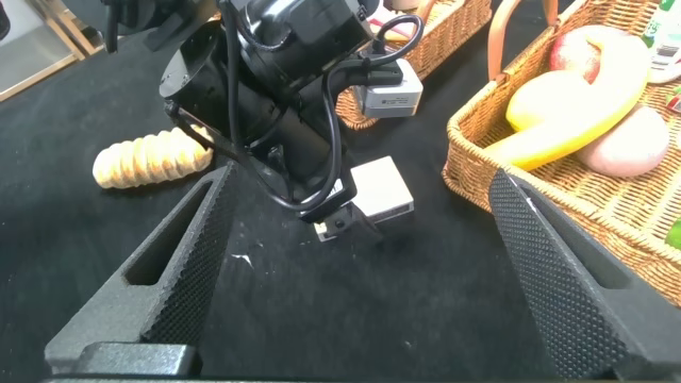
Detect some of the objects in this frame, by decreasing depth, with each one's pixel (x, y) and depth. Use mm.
wicker basket: [451, 22], 415 mm
red apple: [571, 50], 345 mm
yellow banana: [625, 63], 302 mm
wicker basket: [632, 218], 293 mm
pink potato: [640, 142], 291 mm
green fruit: [674, 237], 240 mm

